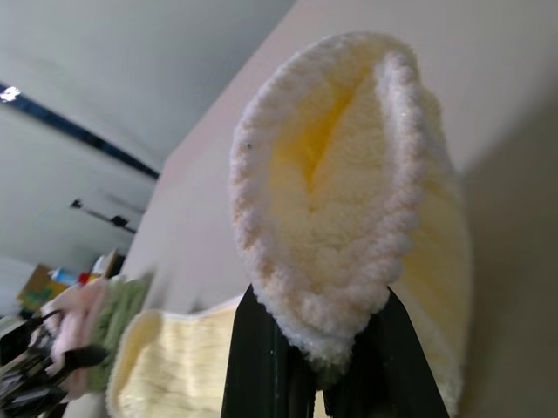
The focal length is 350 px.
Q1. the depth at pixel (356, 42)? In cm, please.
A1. 10

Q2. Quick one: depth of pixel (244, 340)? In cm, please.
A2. 6

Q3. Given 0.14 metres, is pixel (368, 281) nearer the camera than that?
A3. Yes

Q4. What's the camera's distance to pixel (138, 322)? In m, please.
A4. 0.36

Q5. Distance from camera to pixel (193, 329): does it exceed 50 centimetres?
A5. No

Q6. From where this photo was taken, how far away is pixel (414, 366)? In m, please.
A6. 0.06

